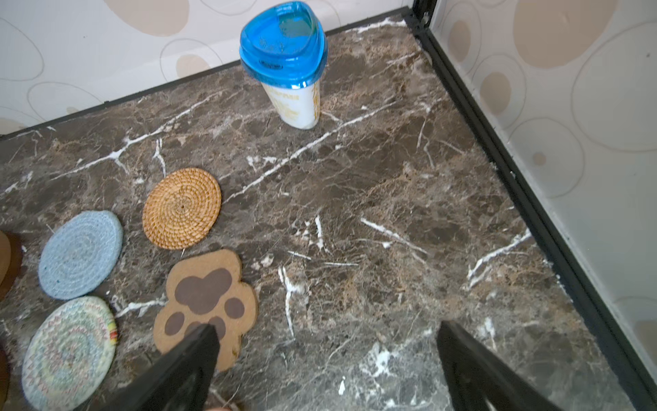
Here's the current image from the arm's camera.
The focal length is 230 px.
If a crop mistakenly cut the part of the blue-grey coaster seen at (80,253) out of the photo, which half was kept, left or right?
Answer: Right
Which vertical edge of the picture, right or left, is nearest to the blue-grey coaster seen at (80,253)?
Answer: Left
